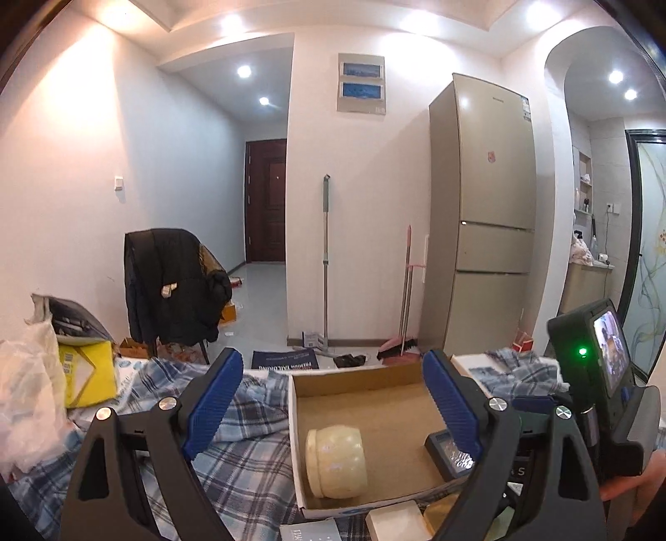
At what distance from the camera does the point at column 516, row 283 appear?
1.19 m

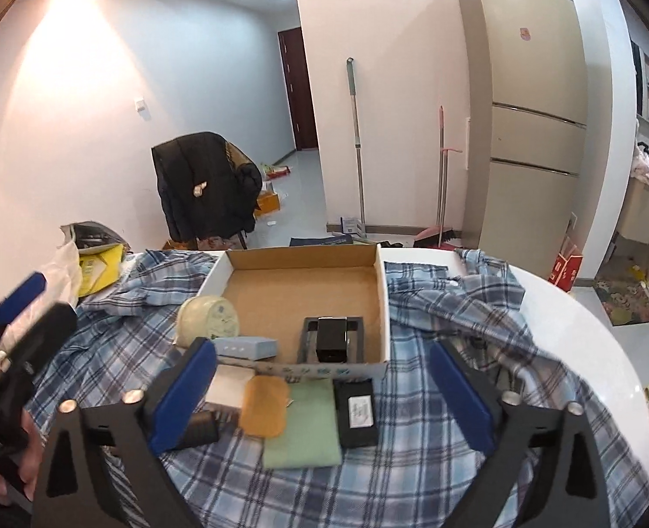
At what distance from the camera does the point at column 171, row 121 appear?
1.77 m

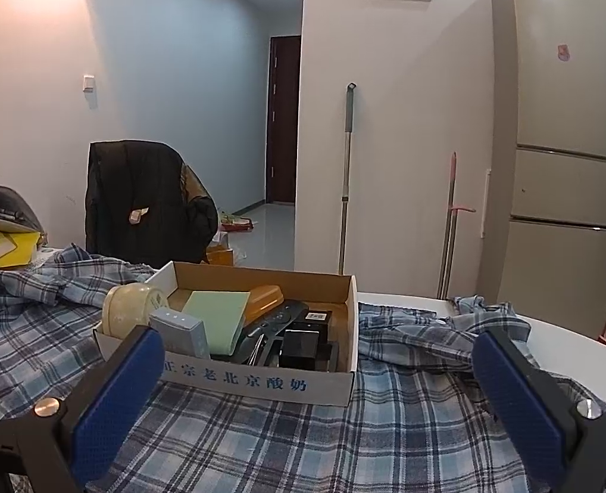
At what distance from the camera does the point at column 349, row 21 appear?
1.53 m

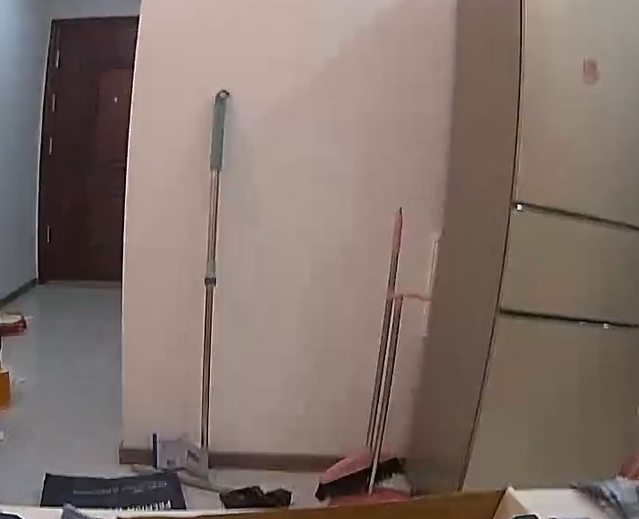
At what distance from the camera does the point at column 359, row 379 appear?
1.71 m

